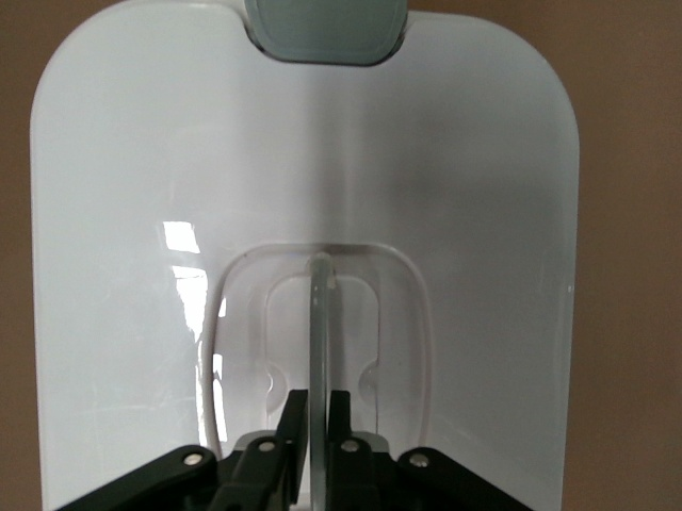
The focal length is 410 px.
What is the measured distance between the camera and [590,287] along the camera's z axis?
0.288m

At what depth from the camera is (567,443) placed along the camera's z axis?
298 millimetres

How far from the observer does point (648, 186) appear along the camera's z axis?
29.0 centimetres

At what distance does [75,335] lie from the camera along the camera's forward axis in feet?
0.728

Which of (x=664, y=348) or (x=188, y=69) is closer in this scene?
(x=188, y=69)

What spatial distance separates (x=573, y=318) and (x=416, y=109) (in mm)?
183

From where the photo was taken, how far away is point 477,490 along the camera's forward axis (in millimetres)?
99

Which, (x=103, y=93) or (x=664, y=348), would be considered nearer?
(x=103, y=93)

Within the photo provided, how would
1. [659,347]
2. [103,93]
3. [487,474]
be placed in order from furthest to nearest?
[659,347], [487,474], [103,93]

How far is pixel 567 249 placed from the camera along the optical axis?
0.253 meters

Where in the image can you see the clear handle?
(321, 320)

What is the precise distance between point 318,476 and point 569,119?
234 mm

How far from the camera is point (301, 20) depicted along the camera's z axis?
21.0 cm

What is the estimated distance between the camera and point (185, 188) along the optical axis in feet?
0.743

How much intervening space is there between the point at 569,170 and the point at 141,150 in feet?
0.807

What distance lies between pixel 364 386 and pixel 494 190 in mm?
138

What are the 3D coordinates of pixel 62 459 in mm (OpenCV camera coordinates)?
(-153, 108, 222)

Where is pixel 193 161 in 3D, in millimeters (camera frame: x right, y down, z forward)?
(-82, -54, 225)
